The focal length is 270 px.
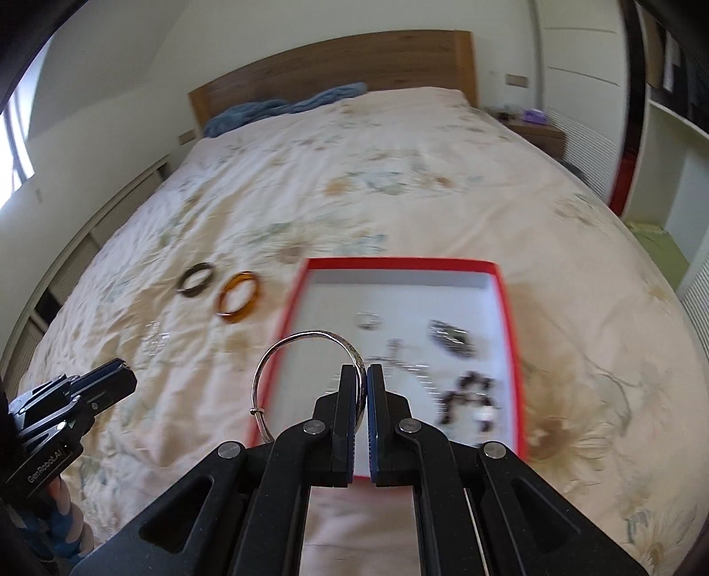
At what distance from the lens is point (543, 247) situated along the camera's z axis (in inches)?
11.48

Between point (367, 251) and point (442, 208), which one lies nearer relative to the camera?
point (367, 251)

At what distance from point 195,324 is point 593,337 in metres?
0.489

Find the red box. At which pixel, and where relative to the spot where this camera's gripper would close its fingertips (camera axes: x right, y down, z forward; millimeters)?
[504,310], offset (129, -29, 95)

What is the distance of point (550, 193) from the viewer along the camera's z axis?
37.8 cm

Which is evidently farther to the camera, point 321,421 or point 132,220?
point 132,220

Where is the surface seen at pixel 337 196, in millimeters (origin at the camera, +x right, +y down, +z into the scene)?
(-43, -191, 471)

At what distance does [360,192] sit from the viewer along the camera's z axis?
1.543ft

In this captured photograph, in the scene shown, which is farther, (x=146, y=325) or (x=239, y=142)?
(x=239, y=142)

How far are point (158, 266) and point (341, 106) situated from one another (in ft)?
3.448

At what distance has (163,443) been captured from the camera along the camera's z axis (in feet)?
0.697

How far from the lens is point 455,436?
19.3 centimetres

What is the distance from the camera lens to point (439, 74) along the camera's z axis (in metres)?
1.160

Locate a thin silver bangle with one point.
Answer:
(301, 341)

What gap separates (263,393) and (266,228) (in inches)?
12.56

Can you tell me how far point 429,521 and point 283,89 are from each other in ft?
6.183

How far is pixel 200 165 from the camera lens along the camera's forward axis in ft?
3.376

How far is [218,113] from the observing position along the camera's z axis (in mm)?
1340

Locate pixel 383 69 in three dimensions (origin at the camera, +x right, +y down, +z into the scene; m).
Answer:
(0.132, -1.368, 1.173)
